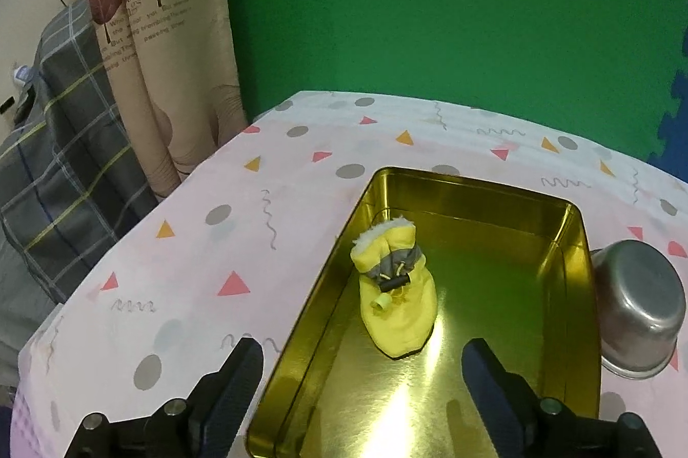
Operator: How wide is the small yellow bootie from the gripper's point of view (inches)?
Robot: around 2.1 inches
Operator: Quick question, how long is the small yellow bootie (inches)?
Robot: around 3.6 inches
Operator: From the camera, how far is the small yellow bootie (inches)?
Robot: around 8.3 inches
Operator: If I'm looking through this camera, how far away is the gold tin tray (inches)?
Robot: around 7.7 inches
